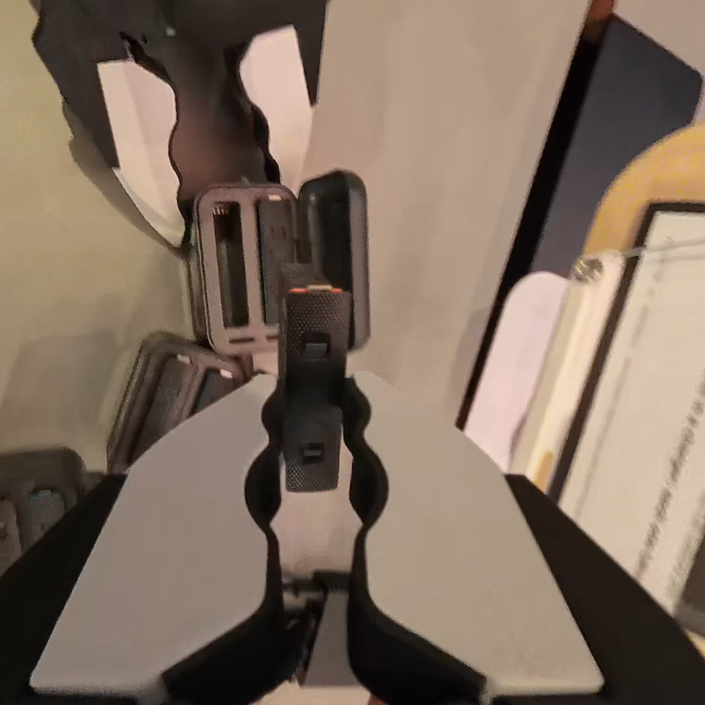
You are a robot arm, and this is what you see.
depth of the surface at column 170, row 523 Around 81 millimetres.
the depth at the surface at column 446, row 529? Its depth is about 82 millimetres.
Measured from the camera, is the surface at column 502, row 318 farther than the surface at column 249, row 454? Yes
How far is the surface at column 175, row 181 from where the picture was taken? Maybe 250 millimetres.
